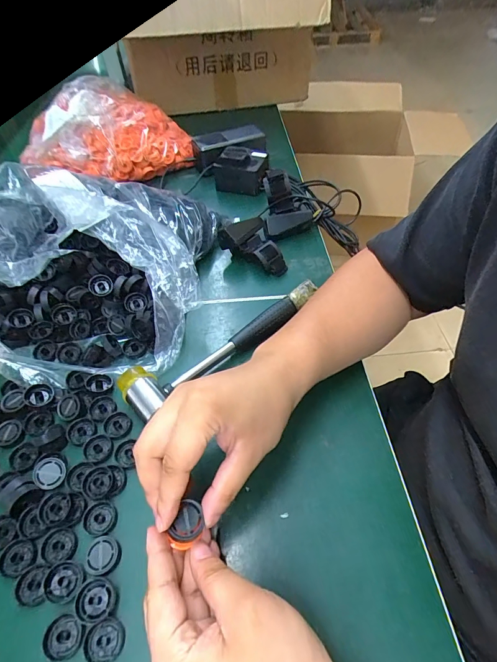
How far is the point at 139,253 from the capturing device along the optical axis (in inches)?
15.55

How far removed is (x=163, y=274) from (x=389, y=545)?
1.057 feet

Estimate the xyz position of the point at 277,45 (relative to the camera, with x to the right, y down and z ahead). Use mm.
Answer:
(55, -543, 667)

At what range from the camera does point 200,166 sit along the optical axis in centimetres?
61.1

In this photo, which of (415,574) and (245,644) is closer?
(245,644)

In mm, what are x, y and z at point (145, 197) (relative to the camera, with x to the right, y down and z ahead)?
(-142, -185, 487)

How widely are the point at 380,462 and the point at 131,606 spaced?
228 mm

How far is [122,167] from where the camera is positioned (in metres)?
0.601

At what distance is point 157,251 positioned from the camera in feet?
1.273

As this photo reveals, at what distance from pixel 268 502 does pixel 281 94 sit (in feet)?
2.942

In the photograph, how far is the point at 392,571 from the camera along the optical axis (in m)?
0.263

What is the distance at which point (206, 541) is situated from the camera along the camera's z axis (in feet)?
0.791

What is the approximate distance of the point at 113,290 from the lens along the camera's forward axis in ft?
1.348

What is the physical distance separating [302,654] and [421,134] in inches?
63.15

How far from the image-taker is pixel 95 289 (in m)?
0.410

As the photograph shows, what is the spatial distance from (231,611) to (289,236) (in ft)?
1.434

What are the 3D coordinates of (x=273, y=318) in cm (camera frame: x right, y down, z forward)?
(2.8, -1.4, 39.8)

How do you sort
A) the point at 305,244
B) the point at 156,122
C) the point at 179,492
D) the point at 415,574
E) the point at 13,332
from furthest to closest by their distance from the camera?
the point at 156,122, the point at 305,244, the point at 13,332, the point at 415,574, the point at 179,492

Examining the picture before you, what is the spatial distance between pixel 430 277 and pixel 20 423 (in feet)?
1.362

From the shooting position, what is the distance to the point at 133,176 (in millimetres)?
616

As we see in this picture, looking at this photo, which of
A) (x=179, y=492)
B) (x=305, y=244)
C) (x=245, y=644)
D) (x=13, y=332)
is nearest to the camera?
(x=245, y=644)

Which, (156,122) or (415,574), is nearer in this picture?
(415,574)

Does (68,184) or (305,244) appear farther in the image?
(305,244)
